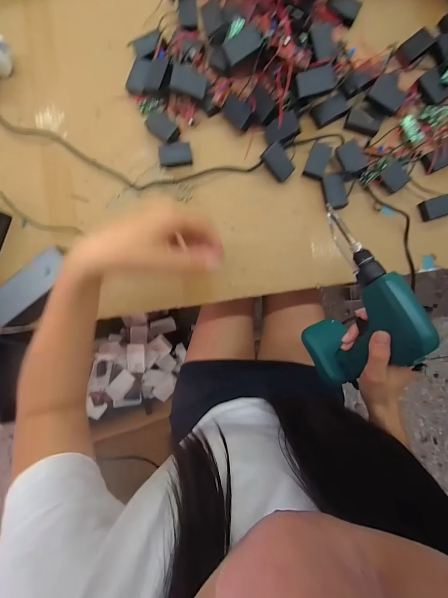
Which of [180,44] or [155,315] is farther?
[155,315]

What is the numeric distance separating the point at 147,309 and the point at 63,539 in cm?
26.0

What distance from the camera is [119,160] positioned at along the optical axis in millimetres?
434

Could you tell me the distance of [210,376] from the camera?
1.980 ft

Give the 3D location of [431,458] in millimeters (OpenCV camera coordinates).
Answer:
(802, 614, 1108)

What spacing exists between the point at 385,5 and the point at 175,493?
724 mm

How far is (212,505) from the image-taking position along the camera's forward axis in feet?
0.780

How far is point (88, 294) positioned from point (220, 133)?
0.313 m

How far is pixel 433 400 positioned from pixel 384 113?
1.146 m

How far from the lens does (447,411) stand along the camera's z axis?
3.658ft

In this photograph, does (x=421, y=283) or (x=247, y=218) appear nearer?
(x=247, y=218)

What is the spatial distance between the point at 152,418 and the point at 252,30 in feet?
3.227

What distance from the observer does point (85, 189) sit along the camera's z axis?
439mm

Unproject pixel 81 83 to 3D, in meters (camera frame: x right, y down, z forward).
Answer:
(-0.218, -0.329, 0.439)

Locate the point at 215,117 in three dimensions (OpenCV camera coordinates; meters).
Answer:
(-0.013, -0.274, 0.433)

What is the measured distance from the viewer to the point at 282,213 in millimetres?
438

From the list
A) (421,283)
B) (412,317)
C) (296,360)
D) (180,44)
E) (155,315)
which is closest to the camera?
(412,317)

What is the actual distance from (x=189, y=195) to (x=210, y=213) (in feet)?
0.140

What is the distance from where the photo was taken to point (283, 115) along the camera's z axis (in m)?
0.404

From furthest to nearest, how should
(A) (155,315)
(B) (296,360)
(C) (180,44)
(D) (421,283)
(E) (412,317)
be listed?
(D) (421,283) → (A) (155,315) → (B) (296,360) → (C) (180,44) → (E) (412,317)

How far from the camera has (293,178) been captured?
1.412 feet

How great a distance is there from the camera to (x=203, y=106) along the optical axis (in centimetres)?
42.9
